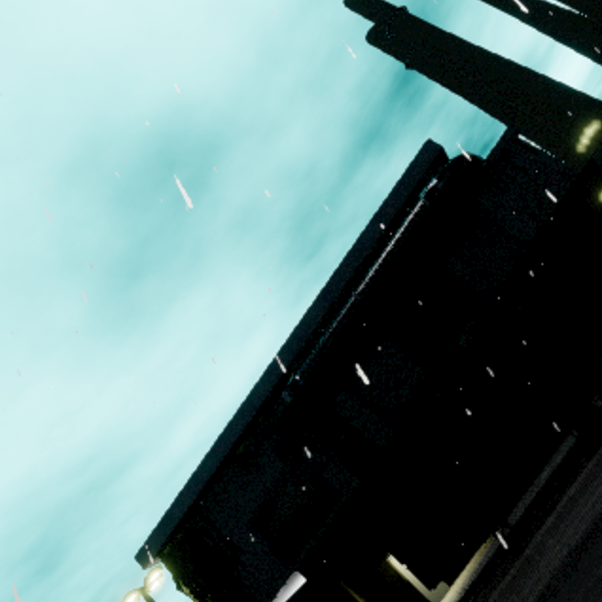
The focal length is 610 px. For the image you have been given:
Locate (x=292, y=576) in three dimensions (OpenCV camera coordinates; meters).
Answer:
(-0.21, 11.03, 26.88)

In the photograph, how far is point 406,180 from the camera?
24593mm

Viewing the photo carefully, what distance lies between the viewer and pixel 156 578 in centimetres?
2934

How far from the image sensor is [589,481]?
14.4m

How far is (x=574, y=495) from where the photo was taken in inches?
596

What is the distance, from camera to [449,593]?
77.1ft

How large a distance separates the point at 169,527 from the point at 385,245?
15.2 meters

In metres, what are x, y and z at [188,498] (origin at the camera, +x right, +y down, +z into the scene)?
(-4.66, 8.11, 27.56)

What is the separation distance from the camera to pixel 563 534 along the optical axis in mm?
13501

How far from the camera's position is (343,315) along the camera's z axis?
2475cm

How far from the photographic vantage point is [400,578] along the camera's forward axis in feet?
82.2

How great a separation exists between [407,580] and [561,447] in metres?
8.43

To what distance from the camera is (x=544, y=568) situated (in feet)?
43.1

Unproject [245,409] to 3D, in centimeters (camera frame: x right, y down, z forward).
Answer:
(-225, 434, 2679)
